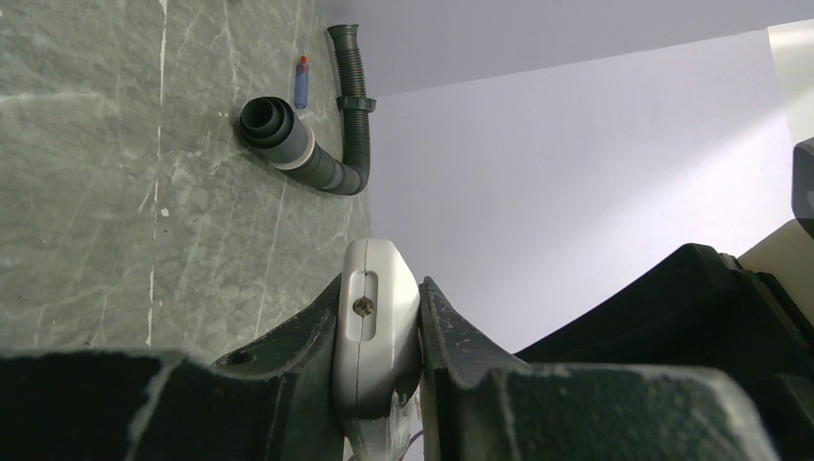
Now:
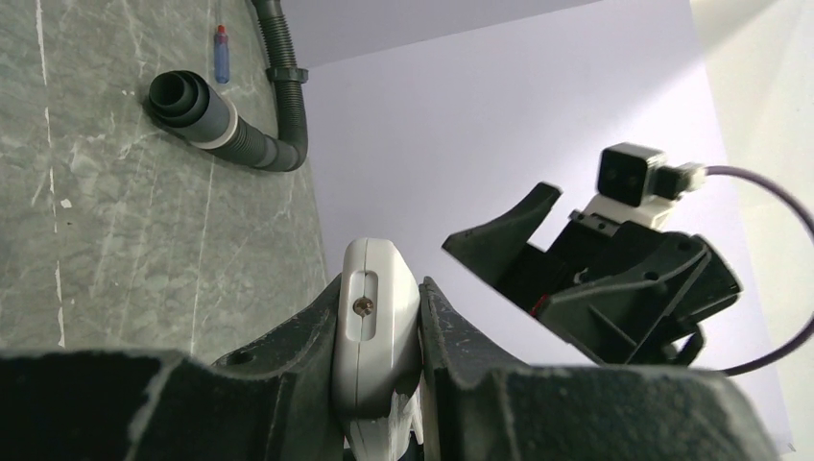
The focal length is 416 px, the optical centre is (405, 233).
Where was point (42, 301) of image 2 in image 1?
[137, 300]
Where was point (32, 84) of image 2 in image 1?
[151, 105]
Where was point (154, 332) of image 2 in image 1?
[222, 340]
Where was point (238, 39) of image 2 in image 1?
[316, 69]
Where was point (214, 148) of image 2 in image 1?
[290, 169]
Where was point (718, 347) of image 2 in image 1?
hidden
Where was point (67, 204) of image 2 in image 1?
[166, 212]
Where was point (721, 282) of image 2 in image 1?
moved
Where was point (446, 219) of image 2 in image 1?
[498, 254]
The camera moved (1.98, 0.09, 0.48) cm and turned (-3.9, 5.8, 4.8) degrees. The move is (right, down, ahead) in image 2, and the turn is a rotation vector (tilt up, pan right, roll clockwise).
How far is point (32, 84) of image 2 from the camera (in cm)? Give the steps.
In image 1: (151, 105)
Lens distortion: small
With the camera's turn undone = (151, 105) rotated by (3.9, -5.8, -4.8) degrees = (70, 88)
Shift in x = 70 - 32 = 38 px
Pixels from centre = 70 - 405 = -335 px
Depth = (focal length * move right - pixels from centre * move ahead) / shift = (416 * 1.98 - (-335) * 0.48) / 38 = (823.68 - (-160.8)) / 38 = 984.48 / 38 = 25.9 cm
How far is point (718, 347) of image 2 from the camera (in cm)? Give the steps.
In image 1: hidden, so can't triangulate
Depth by eye ≈ 85.8 cm
